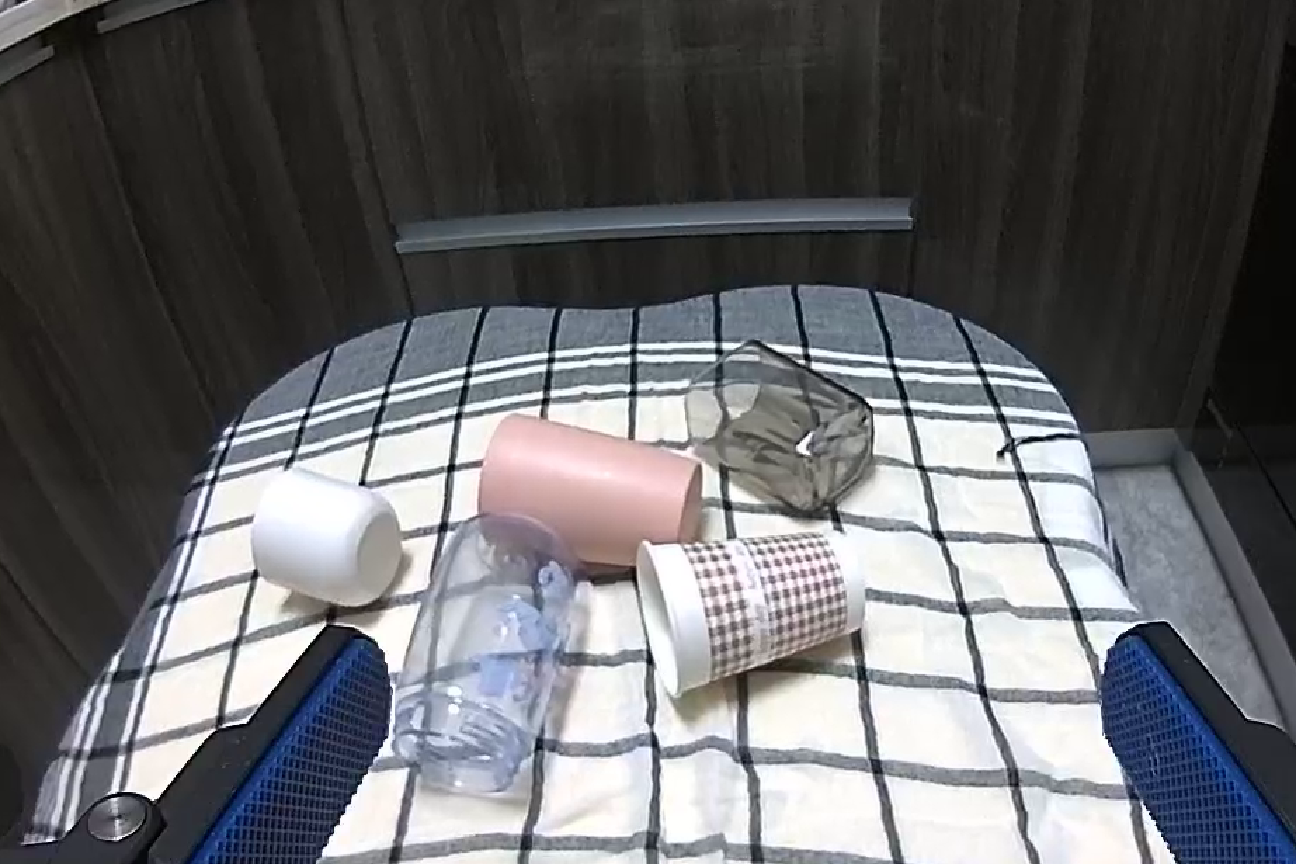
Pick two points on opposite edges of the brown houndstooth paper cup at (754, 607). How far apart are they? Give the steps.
True size ~ 5.7 cm
Opposite edges: (730, 541), (773, 660)
Size in pixels = sqrt((773 - 730)**2 + (660 - 541)**2) = 127 px
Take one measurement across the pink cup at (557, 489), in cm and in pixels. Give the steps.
True size ~ 11.3 cm
Opposite edges: (482, 471), (697, 524)
Size in pixels = sqrt((697 - 482)**2 + (524 - 471)**2) = 221 px
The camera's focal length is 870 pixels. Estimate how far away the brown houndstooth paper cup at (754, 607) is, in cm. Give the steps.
Depth = focal length * true size / size in pixels = 870 * 5.7 / 127 = 39.0 cm
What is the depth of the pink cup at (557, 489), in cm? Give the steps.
Depth = focal length * true size / size in pixels = 870 * 11.3 / 221 = 44.5 cm
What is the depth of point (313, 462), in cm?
53.5
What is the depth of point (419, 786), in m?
0.35
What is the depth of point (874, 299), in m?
0.66
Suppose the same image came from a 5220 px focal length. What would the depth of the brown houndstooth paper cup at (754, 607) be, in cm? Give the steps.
Depth = focal length * true size / size in pixels = 5220 * 5.7 / 127 = 234.3 cm
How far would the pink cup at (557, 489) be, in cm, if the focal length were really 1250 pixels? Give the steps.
Depth = focal length * true size / size in pixels = 1250 * 11.3 / 221 = 63.9 cm
